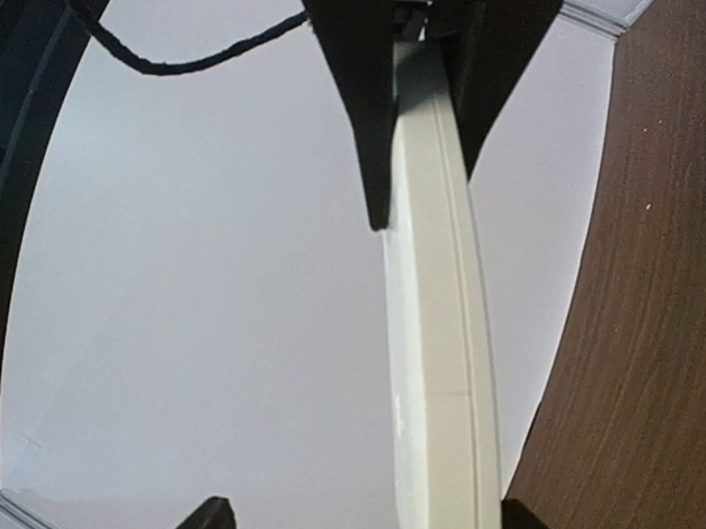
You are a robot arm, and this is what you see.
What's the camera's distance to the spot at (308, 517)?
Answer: 0.614 m
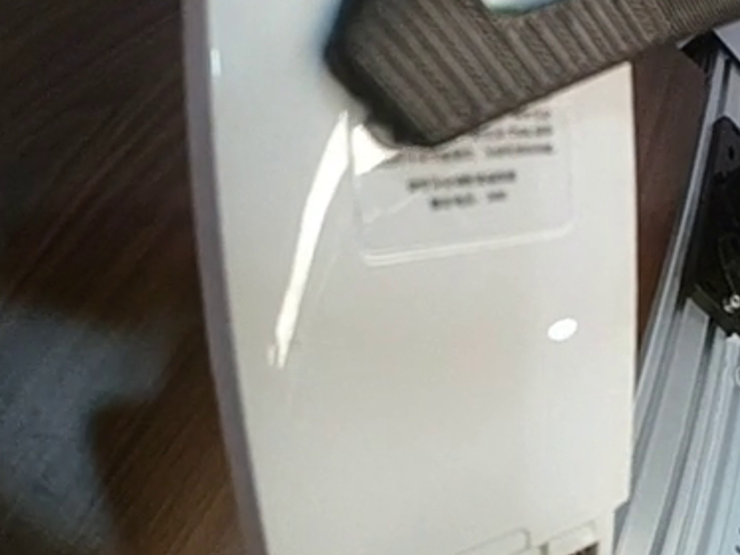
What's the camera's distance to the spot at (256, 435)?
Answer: 0.066 m
